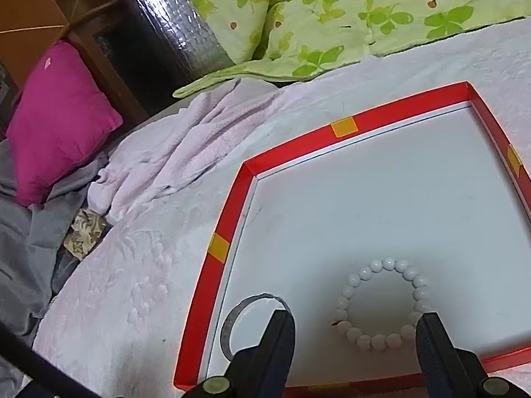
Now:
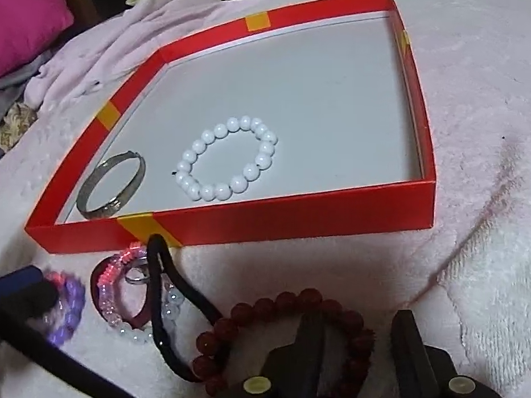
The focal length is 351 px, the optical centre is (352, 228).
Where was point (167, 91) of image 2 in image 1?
[271, 214]
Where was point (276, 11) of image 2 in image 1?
[362, 115]
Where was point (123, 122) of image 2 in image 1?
[234, 251]
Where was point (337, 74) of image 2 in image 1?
[455, 193]
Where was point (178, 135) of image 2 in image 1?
[314, 274]
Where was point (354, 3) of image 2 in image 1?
[437, 97]
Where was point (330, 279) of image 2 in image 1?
out of view
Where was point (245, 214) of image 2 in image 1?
hidden
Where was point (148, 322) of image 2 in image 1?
out of view
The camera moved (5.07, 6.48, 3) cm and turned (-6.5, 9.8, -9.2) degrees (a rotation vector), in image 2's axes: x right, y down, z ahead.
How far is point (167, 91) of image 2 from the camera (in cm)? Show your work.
Same point in image 1: (271, 214)
Lens distortion: too large to triangulate
Depth ≈ 29.0 cm
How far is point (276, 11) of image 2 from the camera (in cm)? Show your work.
Same point in image 1: (362, 115)
Lens distortion: too large to triangulate
Depth ≈ 30.4 cm
